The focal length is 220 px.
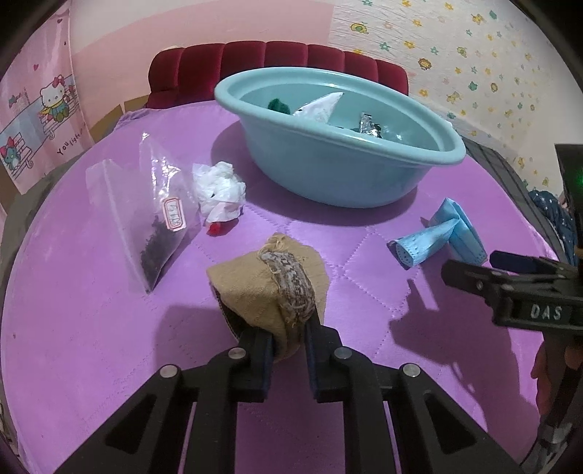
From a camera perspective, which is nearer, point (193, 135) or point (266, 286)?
point (266, 286)

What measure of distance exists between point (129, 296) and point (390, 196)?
233mm

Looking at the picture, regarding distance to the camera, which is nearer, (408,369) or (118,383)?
(408,369)

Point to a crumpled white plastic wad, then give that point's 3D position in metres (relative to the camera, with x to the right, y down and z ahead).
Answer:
[218,190], at (-0.051, -0.046, 0.157)

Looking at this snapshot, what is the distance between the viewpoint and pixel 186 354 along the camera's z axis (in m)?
0.125

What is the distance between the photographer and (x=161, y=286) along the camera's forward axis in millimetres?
148

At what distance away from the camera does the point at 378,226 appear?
7.97 inches

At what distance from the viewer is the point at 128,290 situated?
0.141m

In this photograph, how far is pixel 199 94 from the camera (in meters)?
0.729

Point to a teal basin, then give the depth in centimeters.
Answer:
(328,171), 15.3 centimeters

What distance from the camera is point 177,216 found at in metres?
0.138

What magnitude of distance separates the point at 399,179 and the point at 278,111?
0.129m

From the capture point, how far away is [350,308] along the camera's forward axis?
0.507 ft

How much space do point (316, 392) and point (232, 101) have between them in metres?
0.177

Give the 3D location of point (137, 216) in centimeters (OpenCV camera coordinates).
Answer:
(-9.8, -2.3, 12.3)

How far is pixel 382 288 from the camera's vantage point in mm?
165

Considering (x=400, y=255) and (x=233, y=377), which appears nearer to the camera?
(x=233, y=377)

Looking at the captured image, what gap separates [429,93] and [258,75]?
132.0 centimetres

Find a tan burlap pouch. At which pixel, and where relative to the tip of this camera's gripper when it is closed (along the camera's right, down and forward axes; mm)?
(269,284), offset (-7, -20, -31)

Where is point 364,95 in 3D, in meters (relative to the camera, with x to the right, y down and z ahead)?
(0.118, -0.237, 0.264)
